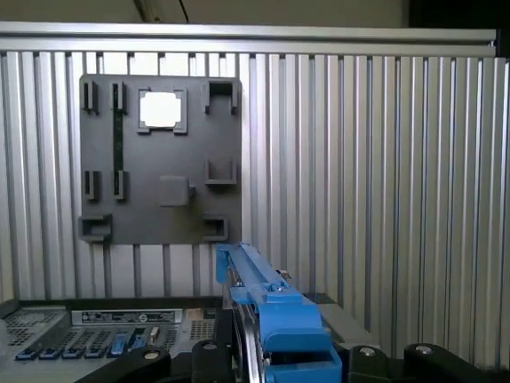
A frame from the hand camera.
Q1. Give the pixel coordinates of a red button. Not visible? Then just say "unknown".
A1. unknown

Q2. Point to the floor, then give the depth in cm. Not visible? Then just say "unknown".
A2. unknown

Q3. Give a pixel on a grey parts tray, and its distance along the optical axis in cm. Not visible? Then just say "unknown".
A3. [161, 204], 32.3 centimetres

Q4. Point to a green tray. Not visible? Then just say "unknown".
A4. unknown

